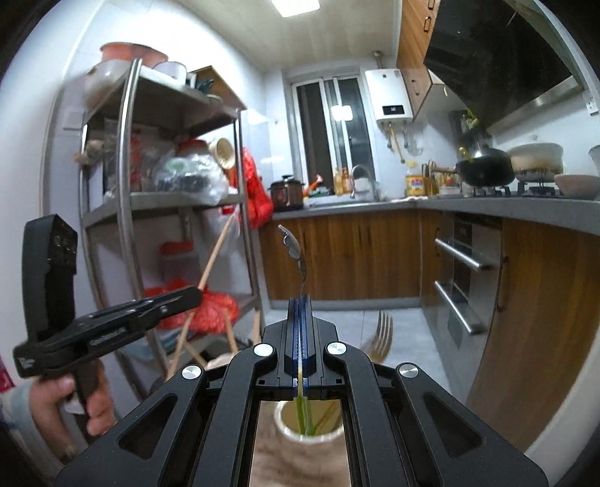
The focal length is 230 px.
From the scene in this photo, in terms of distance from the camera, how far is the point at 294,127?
6.978 feet

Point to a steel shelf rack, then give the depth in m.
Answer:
[128, 195], 0.401 m

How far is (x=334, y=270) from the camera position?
5.412ft

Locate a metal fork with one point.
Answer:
(381, 334)

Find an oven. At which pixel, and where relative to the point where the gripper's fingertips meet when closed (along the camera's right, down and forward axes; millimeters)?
[461, 277], offset (604, 75, 585)

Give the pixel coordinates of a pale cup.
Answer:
(309, 434)

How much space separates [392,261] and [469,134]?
110.0cm

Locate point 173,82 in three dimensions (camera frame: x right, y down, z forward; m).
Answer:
(-0.382, -0.493, 0.477)

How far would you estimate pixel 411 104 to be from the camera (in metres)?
1.54

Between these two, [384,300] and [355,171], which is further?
[355,171]

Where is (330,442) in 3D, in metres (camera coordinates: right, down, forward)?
(0.027, 0.180, 0.156)

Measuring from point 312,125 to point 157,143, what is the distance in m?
1.85

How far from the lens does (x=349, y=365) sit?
0.229 ft

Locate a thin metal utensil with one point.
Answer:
[294, 248]

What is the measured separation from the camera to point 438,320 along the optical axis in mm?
1017

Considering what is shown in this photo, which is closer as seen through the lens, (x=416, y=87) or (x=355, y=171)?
(x=416, y=87)

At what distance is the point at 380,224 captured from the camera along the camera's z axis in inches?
58.90

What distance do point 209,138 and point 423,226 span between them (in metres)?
1.43

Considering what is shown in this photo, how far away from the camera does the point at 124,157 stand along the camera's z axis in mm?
382

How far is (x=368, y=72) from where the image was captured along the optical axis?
1.59 m

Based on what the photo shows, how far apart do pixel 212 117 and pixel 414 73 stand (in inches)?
58.34

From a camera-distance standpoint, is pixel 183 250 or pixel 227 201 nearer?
pixel 227 201
